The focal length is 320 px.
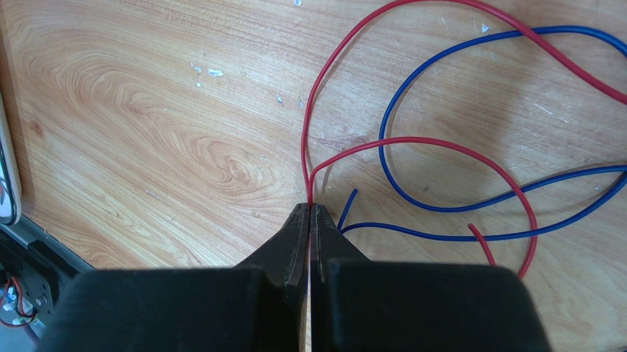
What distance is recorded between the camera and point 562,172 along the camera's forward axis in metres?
0.103

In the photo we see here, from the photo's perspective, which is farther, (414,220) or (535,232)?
(414,220)

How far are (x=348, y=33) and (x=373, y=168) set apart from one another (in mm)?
54

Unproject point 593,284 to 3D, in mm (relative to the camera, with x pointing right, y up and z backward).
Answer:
(100, -38, -110)

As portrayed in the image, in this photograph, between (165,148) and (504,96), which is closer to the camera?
(504,96)

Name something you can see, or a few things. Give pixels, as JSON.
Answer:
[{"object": "blue cable", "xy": [457, 207]}]

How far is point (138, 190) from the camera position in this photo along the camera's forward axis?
0.704ft

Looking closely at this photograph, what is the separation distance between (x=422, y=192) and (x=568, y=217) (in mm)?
48

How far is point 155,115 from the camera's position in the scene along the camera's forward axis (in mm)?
183

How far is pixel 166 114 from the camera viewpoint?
0.178 m

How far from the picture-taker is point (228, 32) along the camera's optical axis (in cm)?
14.3

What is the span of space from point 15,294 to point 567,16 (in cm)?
53.5

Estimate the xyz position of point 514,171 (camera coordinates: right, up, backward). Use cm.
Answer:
(7.2, 0.1, -11.0)

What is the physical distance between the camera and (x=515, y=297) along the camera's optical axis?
32 millimetres

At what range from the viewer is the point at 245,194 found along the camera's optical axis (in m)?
0.171

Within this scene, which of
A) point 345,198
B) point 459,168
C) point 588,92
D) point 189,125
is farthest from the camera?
point 189,125

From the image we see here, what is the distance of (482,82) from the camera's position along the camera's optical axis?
106mm

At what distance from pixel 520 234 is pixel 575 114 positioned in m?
0.044
